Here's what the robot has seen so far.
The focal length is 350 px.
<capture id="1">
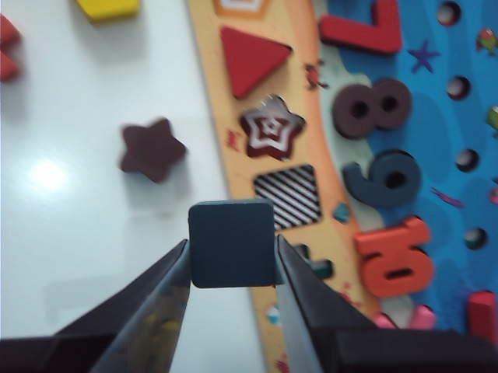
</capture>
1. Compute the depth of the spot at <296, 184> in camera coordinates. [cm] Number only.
19.1
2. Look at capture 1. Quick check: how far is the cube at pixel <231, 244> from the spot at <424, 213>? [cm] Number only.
11.6
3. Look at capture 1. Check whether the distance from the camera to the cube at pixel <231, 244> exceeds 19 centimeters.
nope
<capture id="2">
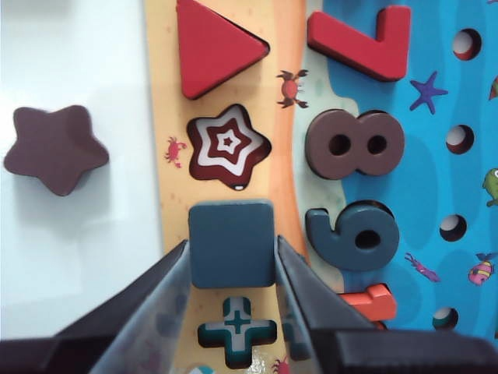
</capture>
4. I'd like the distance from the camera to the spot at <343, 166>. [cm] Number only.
14.2
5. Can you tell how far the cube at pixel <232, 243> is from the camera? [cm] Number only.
13.4
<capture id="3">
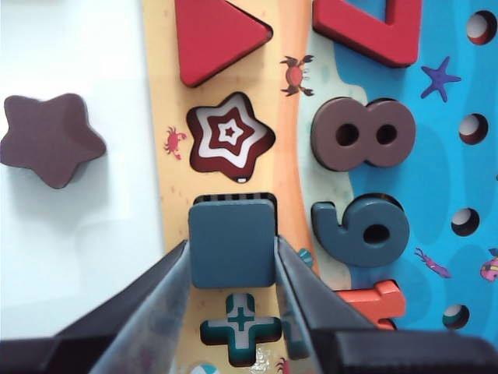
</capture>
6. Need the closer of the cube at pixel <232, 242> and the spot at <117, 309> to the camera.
spot at <117, 309>
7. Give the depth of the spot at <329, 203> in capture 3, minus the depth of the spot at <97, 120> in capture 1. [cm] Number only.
-3.4
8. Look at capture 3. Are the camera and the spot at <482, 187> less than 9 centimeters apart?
nope
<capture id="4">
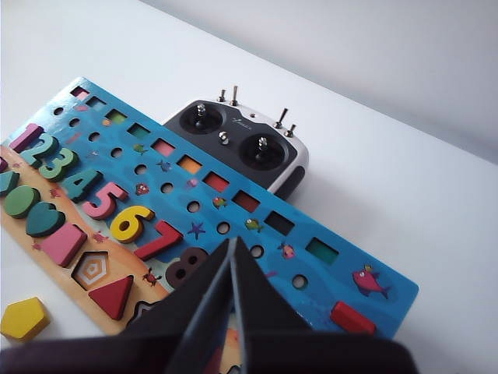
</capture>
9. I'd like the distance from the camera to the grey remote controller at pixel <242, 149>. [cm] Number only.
38.4
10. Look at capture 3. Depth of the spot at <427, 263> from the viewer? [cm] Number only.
15.3
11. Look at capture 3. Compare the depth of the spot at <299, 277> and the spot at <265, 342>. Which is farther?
spot at <265, 342>
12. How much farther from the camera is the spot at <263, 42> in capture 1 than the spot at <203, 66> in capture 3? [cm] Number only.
4.9
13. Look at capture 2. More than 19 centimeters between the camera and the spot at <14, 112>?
nope
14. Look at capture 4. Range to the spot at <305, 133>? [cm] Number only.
49.9
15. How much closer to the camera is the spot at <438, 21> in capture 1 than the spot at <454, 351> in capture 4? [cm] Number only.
12.8
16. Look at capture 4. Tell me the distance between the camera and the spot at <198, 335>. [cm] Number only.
9.0
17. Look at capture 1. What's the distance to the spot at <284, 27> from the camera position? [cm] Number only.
18.1
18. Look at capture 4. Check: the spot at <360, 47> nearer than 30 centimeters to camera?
nope
